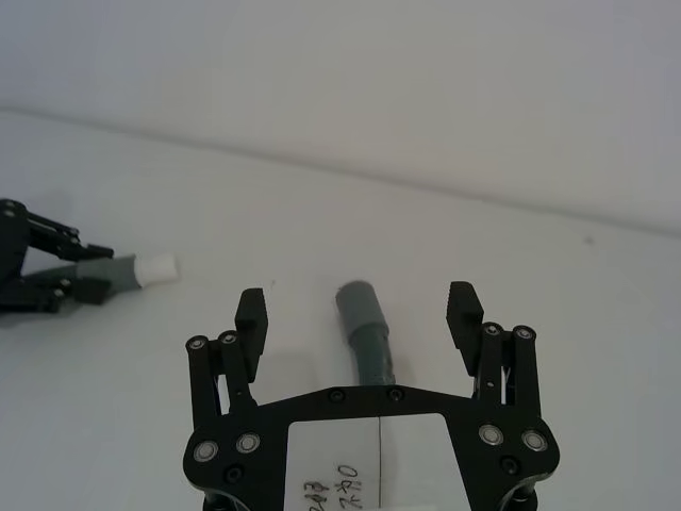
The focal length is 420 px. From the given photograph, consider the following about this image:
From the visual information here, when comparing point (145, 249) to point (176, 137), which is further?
point (176, 137)

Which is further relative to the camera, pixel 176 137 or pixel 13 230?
pixel 176 137

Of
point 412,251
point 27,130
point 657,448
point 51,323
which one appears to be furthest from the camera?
point 27,130

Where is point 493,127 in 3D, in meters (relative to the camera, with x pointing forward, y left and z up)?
(0.358, -0.129, 0.110)

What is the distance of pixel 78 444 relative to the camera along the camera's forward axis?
0.229 m

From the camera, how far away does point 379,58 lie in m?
0.345

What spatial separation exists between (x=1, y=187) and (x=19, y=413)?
0.247 metres

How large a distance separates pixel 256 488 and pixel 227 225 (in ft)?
0.954

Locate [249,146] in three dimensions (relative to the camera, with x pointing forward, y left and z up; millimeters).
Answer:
(449, 100, 117)

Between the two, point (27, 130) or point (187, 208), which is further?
point (27, 130)

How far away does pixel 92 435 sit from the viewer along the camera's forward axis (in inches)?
9.15

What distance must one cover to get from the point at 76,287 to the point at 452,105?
1.057 ft

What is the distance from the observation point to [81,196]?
38.1 cm

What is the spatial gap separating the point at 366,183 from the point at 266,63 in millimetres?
143

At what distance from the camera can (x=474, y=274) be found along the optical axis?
0.331m

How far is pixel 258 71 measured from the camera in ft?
1.268

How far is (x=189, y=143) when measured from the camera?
452 mm

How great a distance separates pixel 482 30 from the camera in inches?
12.18

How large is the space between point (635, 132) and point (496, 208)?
4.74 inches

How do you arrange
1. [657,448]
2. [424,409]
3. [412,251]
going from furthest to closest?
[412,251] > [657,448] > [424,409]

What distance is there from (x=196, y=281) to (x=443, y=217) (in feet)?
0.716

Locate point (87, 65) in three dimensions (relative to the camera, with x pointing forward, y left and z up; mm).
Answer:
(432, 266, 198)

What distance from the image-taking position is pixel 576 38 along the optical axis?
0.972 ft
